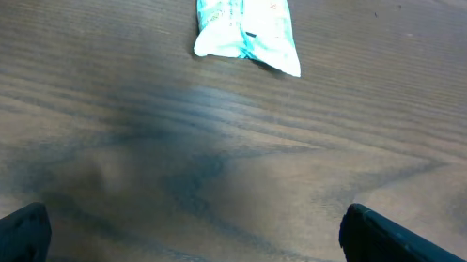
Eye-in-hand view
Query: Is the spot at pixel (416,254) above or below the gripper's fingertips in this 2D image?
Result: below
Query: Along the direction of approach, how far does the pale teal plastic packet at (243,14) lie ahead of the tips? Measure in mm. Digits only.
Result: 176
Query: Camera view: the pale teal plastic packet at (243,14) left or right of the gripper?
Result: right
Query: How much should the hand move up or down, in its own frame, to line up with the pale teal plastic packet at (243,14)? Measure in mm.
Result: up: 37
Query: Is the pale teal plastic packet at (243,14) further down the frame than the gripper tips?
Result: no
